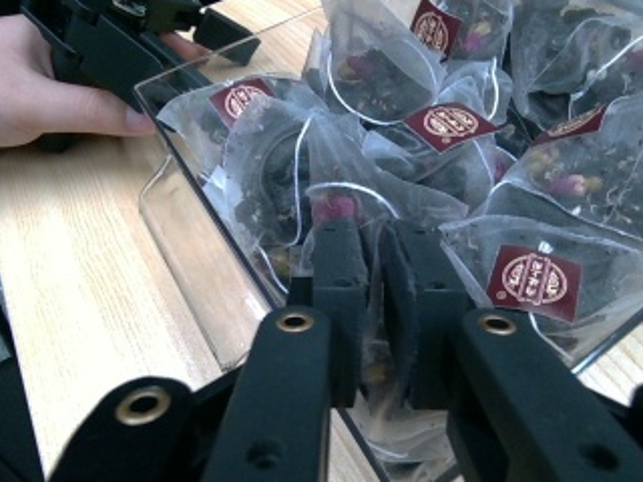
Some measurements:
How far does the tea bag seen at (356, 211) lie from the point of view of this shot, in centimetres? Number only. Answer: 10.8
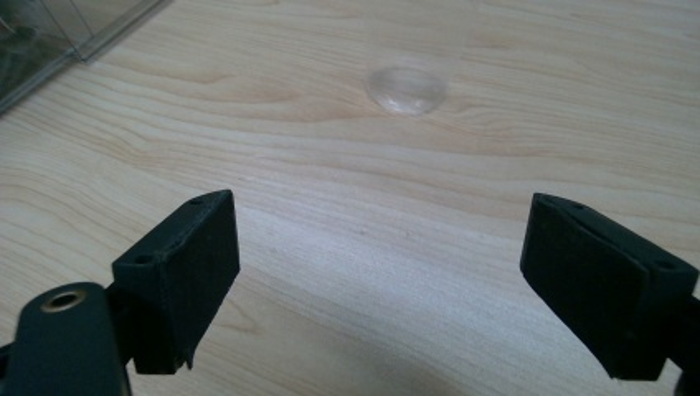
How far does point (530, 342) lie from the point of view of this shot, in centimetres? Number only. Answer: 13.6
